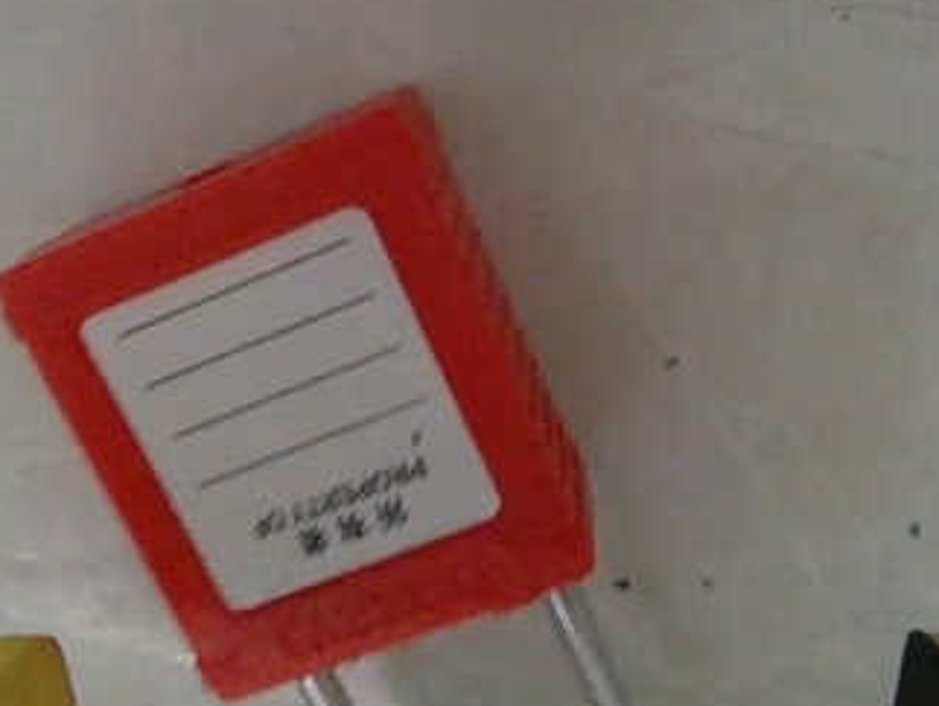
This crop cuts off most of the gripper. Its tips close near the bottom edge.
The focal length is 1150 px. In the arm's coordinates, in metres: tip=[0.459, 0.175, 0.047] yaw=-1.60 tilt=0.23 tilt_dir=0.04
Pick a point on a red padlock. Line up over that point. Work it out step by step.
Red padlock: at (284, 354)
Where the gripper would land: (486, 630)
Error right in the picture ~ -0.017 m
Error up in the picture ~ 0.026 m
Picture right, in the arm's axes = (cos(yaw), sin(yaw)) = (cos(-1.60), sin(-1.60)) = (-0.029, -1.000)
Picture up, in the arm's axes = (-sin(yaw), cos(yaw)) = (1.000, -0.029)
Move = error right * picture right + error up * picture up = -0.017 * (-0.029, -1.000) + 0.026 * (1.000, -0.029) = (0.026, 0.016) m
New position = tip + move = (0.459, 0.175) + (0.026, 0.016) = (0.485, 0.191) m
Length of the move = sqrt(0.026**2 + 0.016**2) = 0.031 m
Lined up before the move (within 0.02 m)? 0.031 >= 0.02, so no
